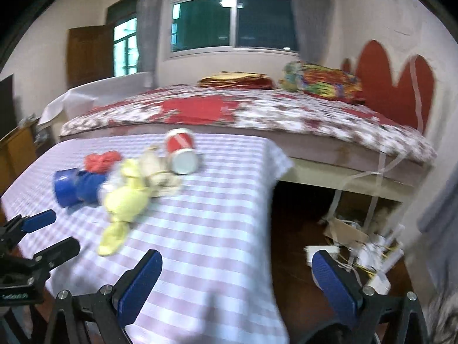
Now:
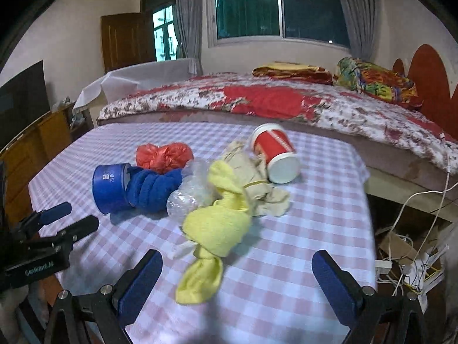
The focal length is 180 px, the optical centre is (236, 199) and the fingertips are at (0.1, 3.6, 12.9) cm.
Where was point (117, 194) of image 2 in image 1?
[71, 191]
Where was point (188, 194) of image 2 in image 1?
[109, 183]
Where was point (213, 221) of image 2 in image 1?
[119, 196]
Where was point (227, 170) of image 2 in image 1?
[131, 163]
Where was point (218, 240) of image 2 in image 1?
[121, 209]
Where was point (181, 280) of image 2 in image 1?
[101, 240]
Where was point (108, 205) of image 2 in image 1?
[65, 199]
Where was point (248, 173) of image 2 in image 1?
[154, 167]
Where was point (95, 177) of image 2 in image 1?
[55, 179]
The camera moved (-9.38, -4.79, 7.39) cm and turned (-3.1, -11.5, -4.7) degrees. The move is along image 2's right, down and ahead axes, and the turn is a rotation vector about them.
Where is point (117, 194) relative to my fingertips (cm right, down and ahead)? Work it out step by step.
In image 1: (71, 191)
Lens distortion: too large to triangulate
Depth by eye ≈ 21.1 cm
Right of the camera ≈ -16.5 cm
Down from the camera ≈ -0.7 cm
Offset = (right, down, depth) − fingertips = (-16.5, -0.7, 21.1) − (0.1, 3.6, 12.9) = (-16.6, -4.3, 8.2) cm
If I closed now, would that point be between the fingertips? no
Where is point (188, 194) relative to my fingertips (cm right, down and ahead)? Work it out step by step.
In image 1: (109, 183)
Lens distortion: too large to triangulate
Depth by eye ≈ 19.8 cm
Right of the camera = (x − centre x) × depth / focal length = (188 − 236) × 19.8 / 180 = -5.3 cm
Down from the camera = (y − centre y) × depth / focal length = (194 − 199) × 19.8 / 180 = -0.6 cm
Offset = (right, down, depth) − fingertips = (-5.3, -0.6, 19.8) − (0.1, 3.6, 12.9) = (-5.4, -4.2, 6.9) cm
If I closed now, would that point be between the fingertips? no
